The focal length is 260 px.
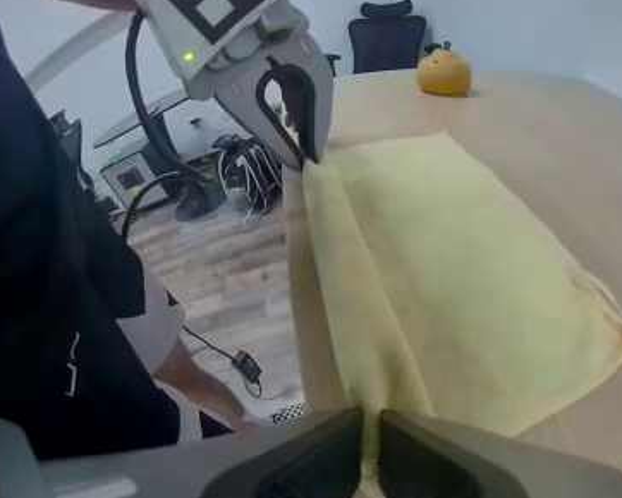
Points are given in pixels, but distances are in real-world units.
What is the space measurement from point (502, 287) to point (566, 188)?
6.22 inches

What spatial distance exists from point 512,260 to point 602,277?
7.1 centimetres

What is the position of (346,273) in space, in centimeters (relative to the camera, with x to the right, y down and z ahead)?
(2.1, 1.5, 15.9)

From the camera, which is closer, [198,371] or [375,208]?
[375,208]

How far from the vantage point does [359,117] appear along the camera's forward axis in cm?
35.0

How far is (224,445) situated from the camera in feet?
0.22

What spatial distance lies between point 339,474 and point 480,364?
3.32 inches

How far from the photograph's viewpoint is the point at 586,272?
11.2cm

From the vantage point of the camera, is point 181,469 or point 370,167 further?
point 370,167

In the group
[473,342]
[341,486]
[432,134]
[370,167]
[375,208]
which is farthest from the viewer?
[432,134]

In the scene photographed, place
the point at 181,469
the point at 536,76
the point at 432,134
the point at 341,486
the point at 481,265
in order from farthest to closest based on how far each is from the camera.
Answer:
the point at 536,76, the point at 432,134, the point at 481,265, the point at 341,486, the point at 181,469

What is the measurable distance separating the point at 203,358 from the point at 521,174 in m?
1.19

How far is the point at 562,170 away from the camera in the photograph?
189 millimetres

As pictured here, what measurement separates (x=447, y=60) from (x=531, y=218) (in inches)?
13.90

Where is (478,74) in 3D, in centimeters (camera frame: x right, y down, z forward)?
(37.1, -43.9, 48.6)

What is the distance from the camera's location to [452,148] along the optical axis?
0.808ft

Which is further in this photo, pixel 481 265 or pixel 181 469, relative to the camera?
pixel 481 265

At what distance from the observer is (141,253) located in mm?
1725

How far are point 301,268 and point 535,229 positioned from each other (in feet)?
0.58

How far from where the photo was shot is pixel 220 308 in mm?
1196

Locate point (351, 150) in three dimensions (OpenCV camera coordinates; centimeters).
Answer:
(4.1, -11.0, 28.0)

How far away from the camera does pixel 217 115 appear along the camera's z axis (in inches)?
84.15

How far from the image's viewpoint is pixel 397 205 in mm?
197
